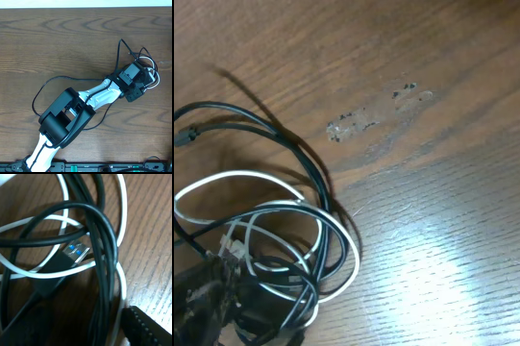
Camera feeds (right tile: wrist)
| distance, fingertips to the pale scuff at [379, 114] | 5.8in |
